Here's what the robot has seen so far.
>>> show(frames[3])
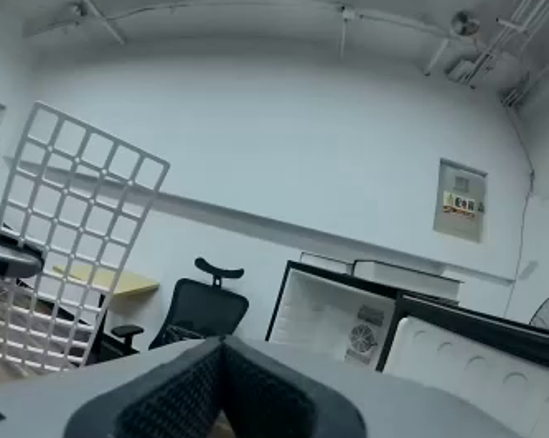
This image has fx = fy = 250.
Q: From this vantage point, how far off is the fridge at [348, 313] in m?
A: The fridge at [348, 313] sits about 0.80 m away.
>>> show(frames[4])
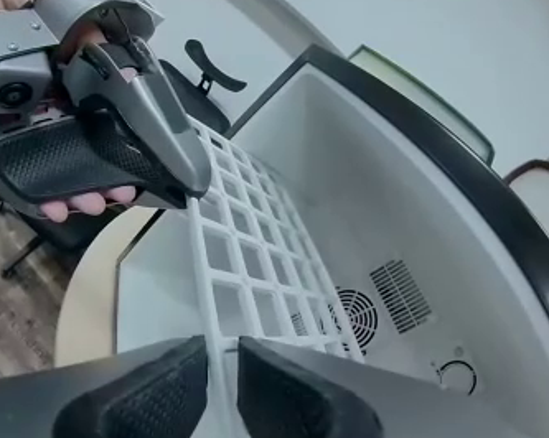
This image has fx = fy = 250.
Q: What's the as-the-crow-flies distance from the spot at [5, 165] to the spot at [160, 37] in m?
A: Straight line: 1.54 m.
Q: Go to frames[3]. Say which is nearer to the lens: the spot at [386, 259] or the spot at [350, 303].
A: The closer one is the spot at [350, 303].
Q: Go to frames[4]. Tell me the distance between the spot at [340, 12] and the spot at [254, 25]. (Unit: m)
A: approx 0.42 m
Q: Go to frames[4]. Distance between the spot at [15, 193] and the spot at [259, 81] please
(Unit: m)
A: Estimated: 1.30 m.
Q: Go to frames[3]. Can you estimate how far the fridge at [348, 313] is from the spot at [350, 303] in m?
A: approx 0.03 m
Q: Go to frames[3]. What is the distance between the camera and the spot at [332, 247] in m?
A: Maybe 1.82 m.
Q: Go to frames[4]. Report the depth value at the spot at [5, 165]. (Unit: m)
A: Roughly 0.08 m.
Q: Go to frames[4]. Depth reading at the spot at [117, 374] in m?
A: Close to 0.06 m.
